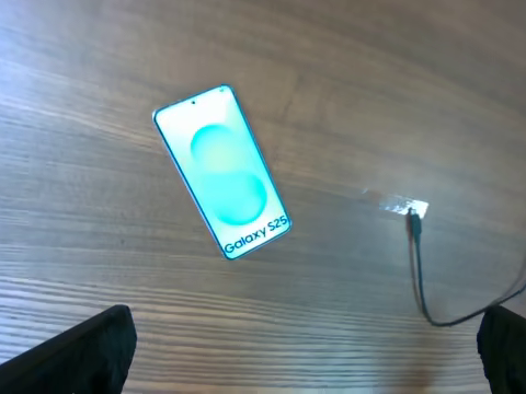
Prompt: width of the phone?
Response: About 2.7 inches

Prompt: Figure out the length of the phone.
Response: About 5.7 inches

Prompt: In this picture, how far from the camera is the phone?
Response: About 11.7 inches

